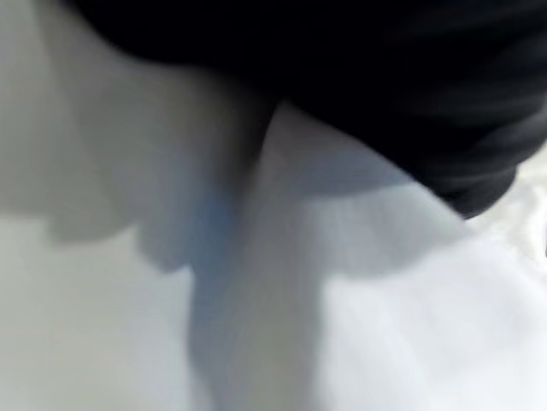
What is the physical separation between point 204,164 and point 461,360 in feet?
0.23

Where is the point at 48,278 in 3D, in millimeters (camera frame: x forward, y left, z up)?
(51, 46, -13)

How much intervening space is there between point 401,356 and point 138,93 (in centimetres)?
8.8

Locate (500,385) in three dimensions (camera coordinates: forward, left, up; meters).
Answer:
(0.047, -0.041, -0.032)

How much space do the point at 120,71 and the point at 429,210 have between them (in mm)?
86

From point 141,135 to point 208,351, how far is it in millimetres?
56

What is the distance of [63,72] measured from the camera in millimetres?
65

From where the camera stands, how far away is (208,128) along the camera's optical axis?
0.07 m

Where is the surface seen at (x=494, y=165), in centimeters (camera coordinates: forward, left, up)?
(6.7, -5.5, 1.2)

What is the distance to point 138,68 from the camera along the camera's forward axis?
7.2 cm

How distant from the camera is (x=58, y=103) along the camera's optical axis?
0.06m

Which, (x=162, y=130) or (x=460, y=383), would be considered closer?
(x=460, y=383)

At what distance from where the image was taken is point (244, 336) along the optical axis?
54mm

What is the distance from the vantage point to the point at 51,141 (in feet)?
0.20

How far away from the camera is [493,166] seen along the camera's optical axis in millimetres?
67

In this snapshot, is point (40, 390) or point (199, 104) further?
point (199, 104)

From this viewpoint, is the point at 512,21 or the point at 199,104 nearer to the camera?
the point at 512,21

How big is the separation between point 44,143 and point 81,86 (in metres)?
0.02

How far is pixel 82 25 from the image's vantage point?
0.07m

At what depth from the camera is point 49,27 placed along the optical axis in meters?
0.07

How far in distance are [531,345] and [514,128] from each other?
5.5 cm
